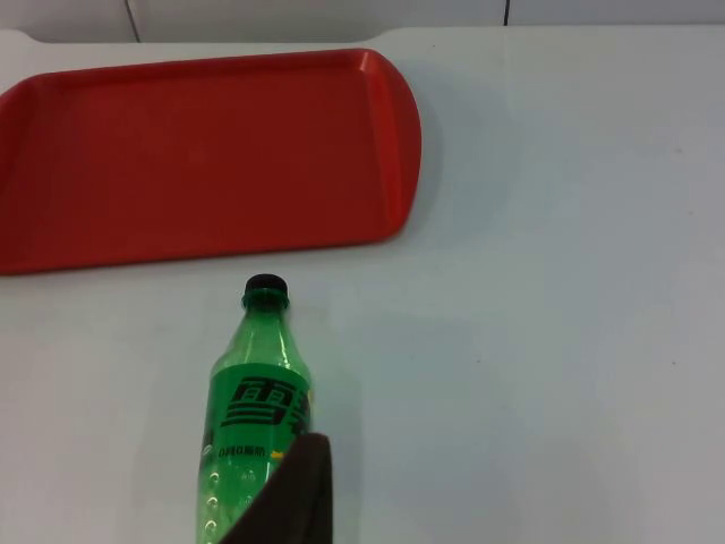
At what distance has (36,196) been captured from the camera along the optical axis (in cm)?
57.7

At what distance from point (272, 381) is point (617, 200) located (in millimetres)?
324

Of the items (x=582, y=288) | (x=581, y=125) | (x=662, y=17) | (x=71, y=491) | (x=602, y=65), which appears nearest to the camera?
(x=71, y=491)

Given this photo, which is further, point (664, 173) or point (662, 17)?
point (662, 17)

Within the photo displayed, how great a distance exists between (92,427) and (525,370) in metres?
0.279

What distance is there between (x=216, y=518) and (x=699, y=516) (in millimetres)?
262

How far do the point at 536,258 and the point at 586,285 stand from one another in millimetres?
41

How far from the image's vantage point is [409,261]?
517 mm

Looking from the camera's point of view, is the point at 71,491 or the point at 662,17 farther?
the point at 662,17

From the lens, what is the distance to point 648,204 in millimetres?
543

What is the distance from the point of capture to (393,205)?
548 mm

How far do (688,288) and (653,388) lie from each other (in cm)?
9.2

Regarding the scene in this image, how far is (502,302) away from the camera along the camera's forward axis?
1.604ft

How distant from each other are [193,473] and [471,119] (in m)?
0.390

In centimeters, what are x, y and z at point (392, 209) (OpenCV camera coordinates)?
(2.5, -6.6, 54.6)

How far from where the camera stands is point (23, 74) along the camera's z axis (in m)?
0.703

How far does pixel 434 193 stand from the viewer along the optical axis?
563 millimetres

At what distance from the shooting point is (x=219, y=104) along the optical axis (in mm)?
649

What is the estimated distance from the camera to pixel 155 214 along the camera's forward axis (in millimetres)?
557

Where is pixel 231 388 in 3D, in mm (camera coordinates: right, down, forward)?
(-72, 53, 383)

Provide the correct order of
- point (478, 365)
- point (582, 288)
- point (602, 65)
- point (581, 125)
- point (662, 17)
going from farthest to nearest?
point (662, 17) > point (602, 65) > point (581, 125) > point (582, 288) > point (478, 365)

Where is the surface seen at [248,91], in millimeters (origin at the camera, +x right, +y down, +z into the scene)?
(-107, -191, 660)

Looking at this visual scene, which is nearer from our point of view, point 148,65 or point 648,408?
point 648,408
